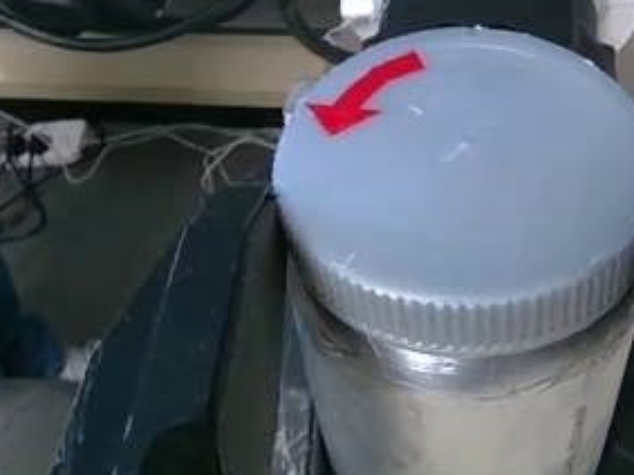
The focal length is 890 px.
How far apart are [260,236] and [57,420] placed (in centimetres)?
44.3

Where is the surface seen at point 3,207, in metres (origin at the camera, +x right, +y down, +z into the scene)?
(-0.475, -0.050, 1.390)

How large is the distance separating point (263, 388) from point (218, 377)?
18 mm

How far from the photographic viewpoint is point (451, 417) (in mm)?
128

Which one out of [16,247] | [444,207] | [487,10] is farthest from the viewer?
[16,247]

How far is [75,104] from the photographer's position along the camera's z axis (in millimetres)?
1479

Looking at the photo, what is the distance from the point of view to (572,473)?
5.99 inches

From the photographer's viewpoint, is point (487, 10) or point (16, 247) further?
point (16, 247)

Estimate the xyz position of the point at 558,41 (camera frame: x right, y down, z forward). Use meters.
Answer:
(0.049, -0.039, 0.172)

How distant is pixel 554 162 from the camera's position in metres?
0.118

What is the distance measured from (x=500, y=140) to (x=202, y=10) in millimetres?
262

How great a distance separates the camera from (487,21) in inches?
6.84

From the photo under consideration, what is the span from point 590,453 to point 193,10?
264mm

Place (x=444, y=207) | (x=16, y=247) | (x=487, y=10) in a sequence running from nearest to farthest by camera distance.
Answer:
(x=444, y=207), (x=487, y=10), (x=16, y=247)

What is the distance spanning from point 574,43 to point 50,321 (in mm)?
1152

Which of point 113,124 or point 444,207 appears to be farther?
point 113,124

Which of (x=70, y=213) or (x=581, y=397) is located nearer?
(x=581, y=397)

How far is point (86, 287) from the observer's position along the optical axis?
4.171 feet

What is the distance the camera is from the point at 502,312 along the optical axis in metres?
0.109

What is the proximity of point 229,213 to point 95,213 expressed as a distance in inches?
50.88

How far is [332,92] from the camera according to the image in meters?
0.131

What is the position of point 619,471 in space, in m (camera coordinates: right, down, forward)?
(0.055, 0.042, 0.162)

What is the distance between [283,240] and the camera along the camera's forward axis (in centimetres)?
12.3
